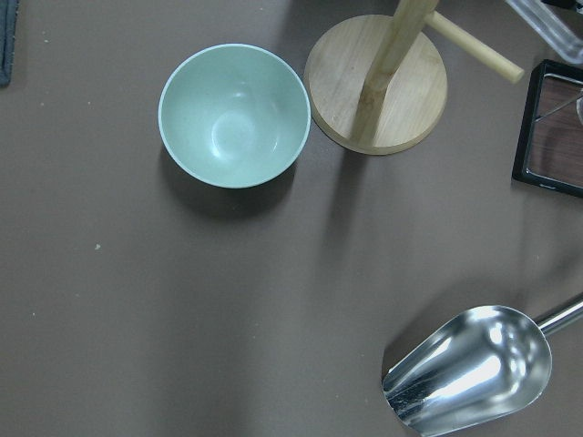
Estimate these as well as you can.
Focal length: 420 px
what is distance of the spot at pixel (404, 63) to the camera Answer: ~0.436 m
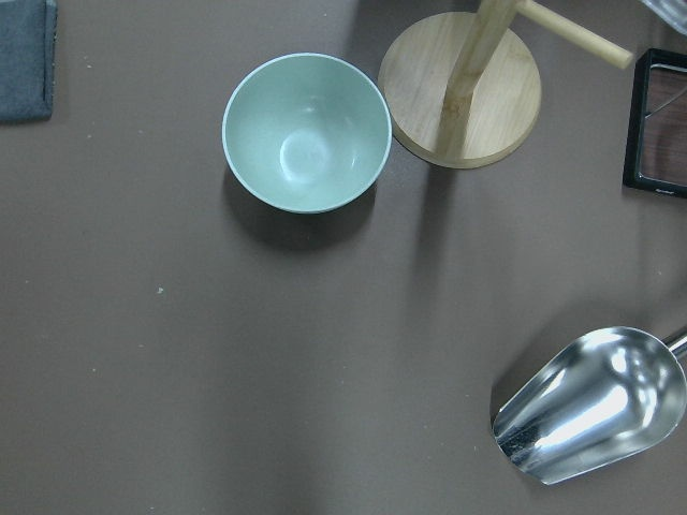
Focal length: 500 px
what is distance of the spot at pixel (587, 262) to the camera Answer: ~0.437 m
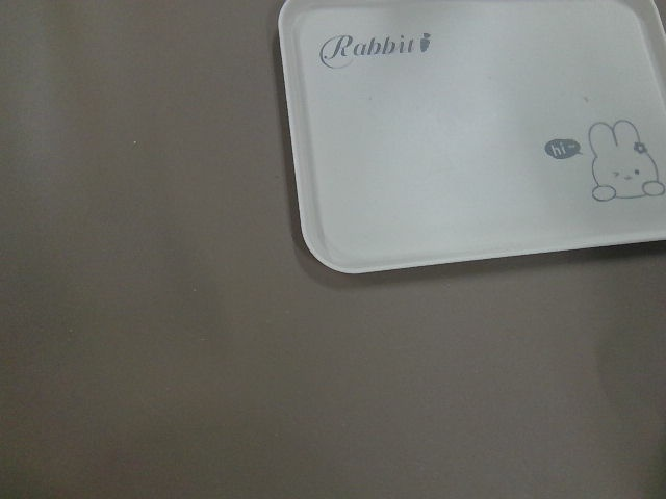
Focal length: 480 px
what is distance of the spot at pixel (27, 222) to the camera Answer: ~0.315 m
